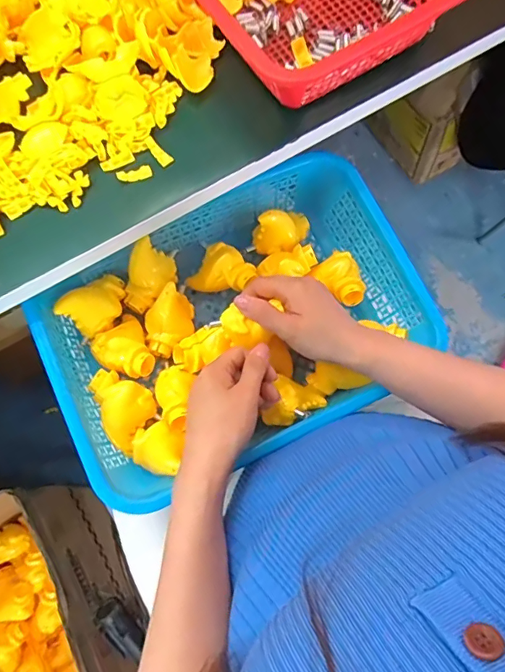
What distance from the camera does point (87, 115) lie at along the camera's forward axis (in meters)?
0.43

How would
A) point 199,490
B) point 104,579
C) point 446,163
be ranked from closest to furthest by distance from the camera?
point 199,490, point 104,579, point 446,163

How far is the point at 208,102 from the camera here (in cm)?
45.3

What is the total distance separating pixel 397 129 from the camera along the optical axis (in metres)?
1.20

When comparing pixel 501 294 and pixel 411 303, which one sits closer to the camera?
pixel 411 303

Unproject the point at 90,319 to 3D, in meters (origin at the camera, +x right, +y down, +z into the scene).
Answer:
(-0.160, -0.016, 0.468)

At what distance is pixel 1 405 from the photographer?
110.6 centimetres

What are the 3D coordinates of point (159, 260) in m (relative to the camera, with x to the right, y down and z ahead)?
(-0.097, -0.079, 0.493)

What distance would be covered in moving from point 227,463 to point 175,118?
1.035ft

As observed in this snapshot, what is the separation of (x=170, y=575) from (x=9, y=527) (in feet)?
2.02

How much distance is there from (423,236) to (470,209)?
0.14 meters

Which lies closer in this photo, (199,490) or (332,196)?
(199,490)

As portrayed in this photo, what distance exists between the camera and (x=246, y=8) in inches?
18.48

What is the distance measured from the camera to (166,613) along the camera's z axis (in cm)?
33.3

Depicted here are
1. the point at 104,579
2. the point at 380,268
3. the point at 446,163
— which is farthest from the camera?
the point at 446,163

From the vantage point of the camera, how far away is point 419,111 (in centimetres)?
107.6

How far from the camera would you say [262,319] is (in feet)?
1.39

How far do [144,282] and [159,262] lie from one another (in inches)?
1.03

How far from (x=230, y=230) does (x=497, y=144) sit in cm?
81.1

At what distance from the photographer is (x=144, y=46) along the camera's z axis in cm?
43.7

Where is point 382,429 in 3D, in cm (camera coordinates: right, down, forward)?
(10.6, 7.7, 38.8)

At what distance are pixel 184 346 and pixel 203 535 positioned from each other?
0.18 meters
